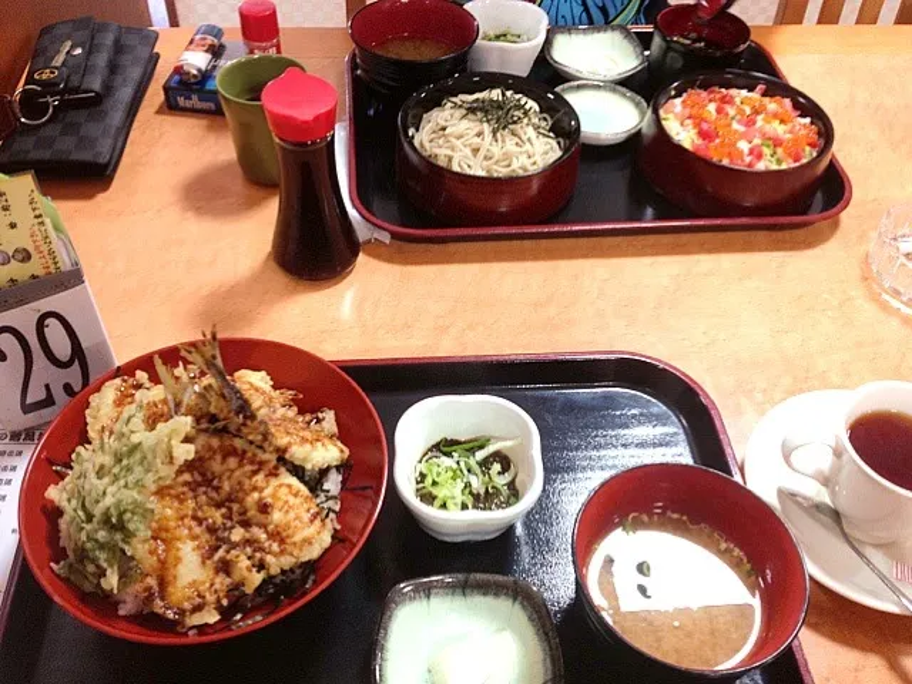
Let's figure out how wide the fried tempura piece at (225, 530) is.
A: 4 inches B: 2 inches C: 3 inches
C
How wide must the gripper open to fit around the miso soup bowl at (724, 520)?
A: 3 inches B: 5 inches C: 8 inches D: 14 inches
B
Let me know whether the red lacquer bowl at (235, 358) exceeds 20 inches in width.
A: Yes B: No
B
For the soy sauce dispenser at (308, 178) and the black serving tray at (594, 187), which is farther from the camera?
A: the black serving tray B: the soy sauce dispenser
A
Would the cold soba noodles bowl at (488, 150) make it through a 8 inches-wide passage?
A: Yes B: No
A
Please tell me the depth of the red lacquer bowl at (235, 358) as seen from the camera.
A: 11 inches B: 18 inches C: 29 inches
C
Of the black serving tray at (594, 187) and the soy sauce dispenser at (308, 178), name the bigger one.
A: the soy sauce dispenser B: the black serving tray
B
